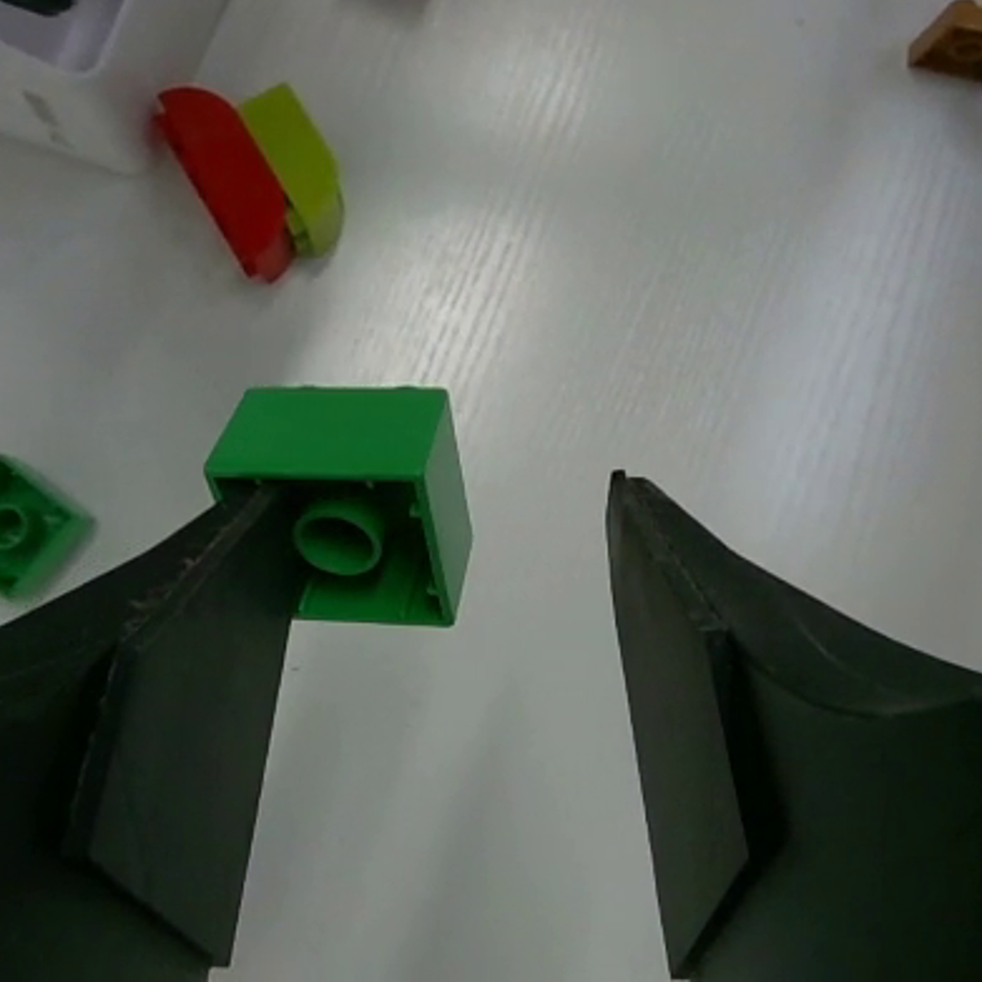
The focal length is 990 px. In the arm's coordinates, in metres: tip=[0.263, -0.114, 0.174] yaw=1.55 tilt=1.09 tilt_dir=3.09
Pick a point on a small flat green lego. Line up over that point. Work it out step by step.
Small flat green lego: at (11, 521)
Where the gripper would land: (449, 502)
Gap right in the picture ~ -0.130 m
Gap up in the picture ~ 0.009 m
Picture right, in the arm's axes = (cos(yaw), sin(yaw)) = (cos(1.55), sin(1.55)) = (0.021, 1.000)
Picture up, in the arm's axes = (-sin(yaw), cos(yaw)) = (-1.000, 0.021)
Move = gap right * picture right + gap up * picture up = -0.130 * (0.021, 1.000) + 0.009 * (-1.000, 0.021) = (-0.012, -0.130) m
New position = tip + move = (0.263, -0.114) + (-0.012, -0.130) = (0.251, -0.244) m
Length of the move = sqrt((-0.012)**2 + (-0.130)**2) = 0.131 m
Already lined up (within 0.02 m)? 0.131 >= 0.02, so no
